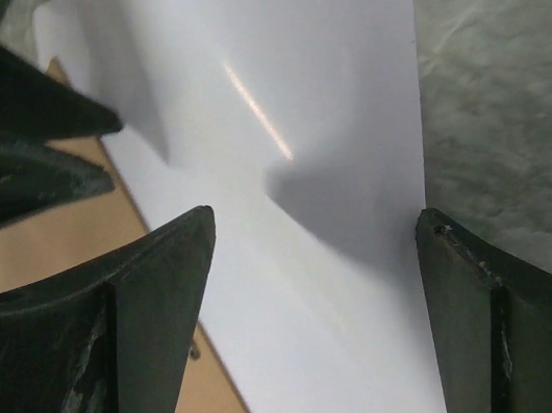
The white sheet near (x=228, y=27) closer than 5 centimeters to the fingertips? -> no
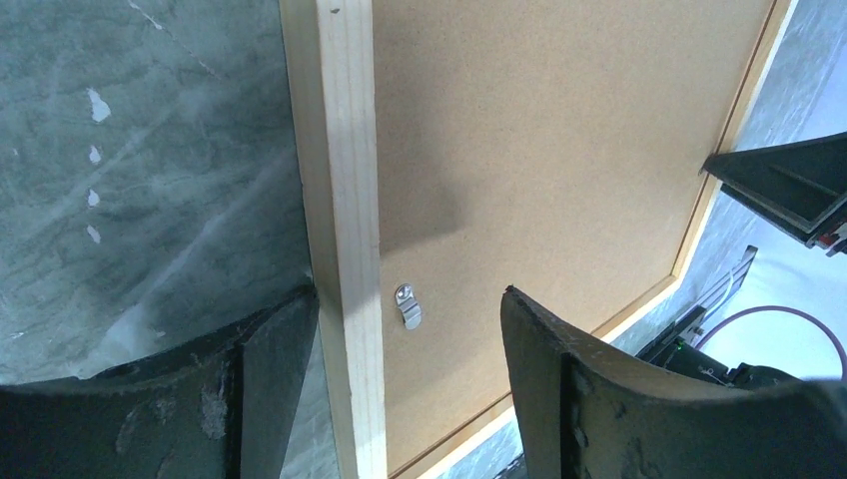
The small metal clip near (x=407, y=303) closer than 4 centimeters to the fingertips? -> yes
